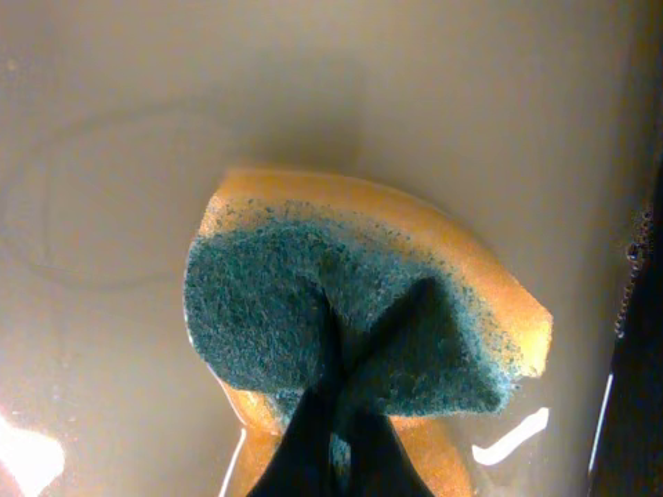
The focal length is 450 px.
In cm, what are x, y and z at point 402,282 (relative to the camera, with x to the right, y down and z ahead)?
(1.5, 0.7, 9.3)

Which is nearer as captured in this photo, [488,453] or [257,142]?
[257,142]

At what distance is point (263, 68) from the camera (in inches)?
3.47

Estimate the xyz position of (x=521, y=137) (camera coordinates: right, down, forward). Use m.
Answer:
(0.041, -0.024, 0.095)

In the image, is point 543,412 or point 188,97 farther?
point 543,412

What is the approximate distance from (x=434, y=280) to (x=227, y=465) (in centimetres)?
7.4

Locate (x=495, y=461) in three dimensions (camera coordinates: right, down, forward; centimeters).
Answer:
(4.5, 5.8, 12.0)

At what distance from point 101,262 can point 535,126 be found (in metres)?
0.098

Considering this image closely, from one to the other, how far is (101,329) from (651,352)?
12.8cm

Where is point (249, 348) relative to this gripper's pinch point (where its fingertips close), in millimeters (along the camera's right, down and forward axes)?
(-20, -12, 2)

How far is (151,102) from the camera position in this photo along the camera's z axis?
0.088m

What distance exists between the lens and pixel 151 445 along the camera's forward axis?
0.111 metres

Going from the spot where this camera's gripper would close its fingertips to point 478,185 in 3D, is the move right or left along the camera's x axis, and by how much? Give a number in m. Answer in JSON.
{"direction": "right", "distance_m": 0.031}

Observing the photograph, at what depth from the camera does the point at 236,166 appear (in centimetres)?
9.5

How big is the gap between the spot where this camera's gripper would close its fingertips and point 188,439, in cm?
4.5

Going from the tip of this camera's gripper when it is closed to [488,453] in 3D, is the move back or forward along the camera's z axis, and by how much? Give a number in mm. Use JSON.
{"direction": "forward", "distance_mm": 24}

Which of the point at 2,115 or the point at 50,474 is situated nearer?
the point at 2,115

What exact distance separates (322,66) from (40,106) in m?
0.055

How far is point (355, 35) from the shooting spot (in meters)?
0.087

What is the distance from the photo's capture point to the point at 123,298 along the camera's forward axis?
0.327 feet

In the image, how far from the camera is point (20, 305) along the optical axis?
10.0 centimetres

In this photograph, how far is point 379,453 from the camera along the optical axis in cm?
6.4

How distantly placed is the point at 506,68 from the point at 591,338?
71 millimetres

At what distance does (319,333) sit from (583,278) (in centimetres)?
6.5

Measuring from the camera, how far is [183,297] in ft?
0.334
